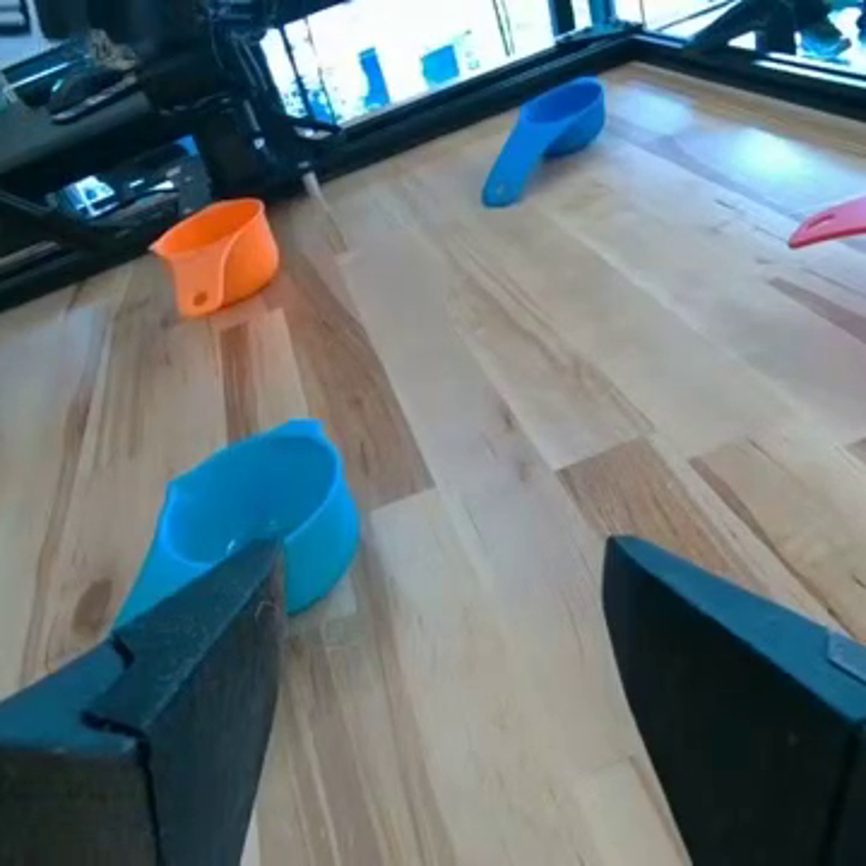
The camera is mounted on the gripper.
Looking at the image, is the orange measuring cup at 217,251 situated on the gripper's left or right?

left

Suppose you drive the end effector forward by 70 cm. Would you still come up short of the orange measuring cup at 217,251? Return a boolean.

false

